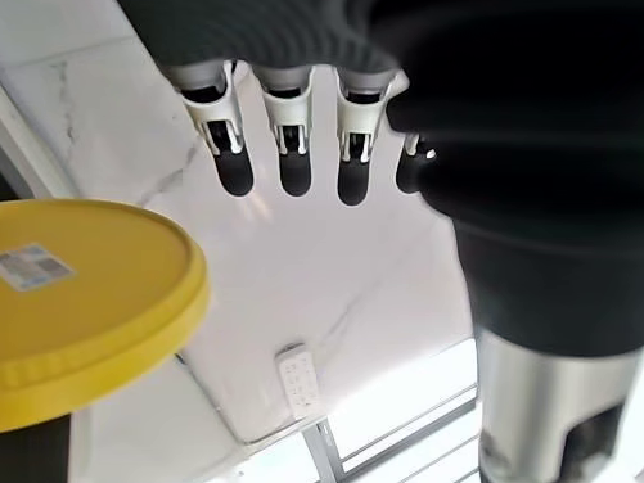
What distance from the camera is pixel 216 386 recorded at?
78.5cm

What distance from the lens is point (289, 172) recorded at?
0.172 m

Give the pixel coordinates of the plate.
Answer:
(45, 308)

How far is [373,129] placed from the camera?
0.479ft

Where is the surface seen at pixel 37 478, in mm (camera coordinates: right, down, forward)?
(-156, 131, 223)

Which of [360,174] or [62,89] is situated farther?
[62,89]

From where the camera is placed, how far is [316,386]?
887 millimetres

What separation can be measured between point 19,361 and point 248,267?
520 millimetres

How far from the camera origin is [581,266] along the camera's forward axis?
5.7 centimetres

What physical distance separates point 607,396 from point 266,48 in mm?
91

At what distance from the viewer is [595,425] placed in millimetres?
69

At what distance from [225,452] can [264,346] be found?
23.5 centimetres

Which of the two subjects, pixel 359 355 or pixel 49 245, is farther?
pixel 359 355

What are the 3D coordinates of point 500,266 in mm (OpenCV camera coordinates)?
(29, 4, 64)

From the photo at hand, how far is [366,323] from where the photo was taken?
88.5 centimetres

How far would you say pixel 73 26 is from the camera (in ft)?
1.514

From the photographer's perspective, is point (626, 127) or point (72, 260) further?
point (72, 260)

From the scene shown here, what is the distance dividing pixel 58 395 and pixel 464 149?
0.618 ft
